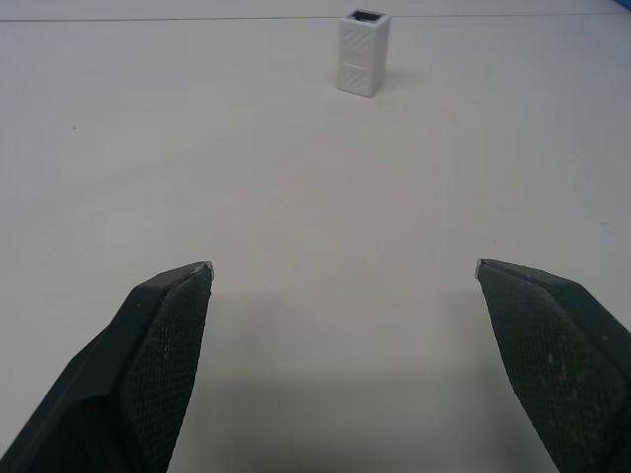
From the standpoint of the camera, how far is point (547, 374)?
72 millimetres

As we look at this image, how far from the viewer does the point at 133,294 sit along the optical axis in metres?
0.07

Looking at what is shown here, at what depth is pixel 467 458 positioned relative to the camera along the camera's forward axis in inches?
3.38

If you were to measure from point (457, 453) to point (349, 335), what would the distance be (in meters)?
0.04

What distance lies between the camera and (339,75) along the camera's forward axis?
0.649 ft

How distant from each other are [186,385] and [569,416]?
0.235 feet

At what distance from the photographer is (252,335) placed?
0.11 meters

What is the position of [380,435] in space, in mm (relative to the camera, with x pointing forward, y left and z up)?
(94, -16, -48)

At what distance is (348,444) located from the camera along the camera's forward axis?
0.307 feet

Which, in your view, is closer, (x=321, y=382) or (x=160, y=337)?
(x=160, y=337)

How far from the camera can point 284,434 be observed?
3.73 inches

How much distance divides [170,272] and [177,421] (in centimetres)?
3.2

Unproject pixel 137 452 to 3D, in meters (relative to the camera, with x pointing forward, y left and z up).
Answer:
(0.061, 0.028, -0.034)

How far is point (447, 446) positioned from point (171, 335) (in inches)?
2.64

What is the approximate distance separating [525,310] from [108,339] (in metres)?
0.08

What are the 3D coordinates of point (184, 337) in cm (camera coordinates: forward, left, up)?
(8.0, 2.7, -2.1)

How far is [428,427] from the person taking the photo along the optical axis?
0.305ft

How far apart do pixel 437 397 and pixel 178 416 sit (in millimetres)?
61

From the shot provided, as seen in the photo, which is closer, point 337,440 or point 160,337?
point 160,337

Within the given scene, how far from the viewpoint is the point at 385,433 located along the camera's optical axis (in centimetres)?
9.5

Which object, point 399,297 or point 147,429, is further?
point 399,297
